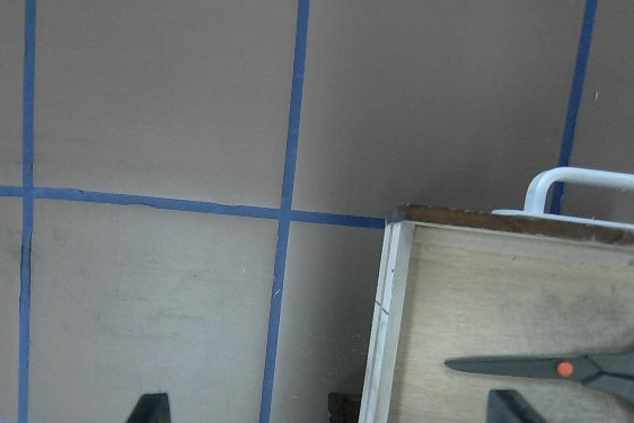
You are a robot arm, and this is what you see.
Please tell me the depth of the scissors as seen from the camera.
about 36.1 cm

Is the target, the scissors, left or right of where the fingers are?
right

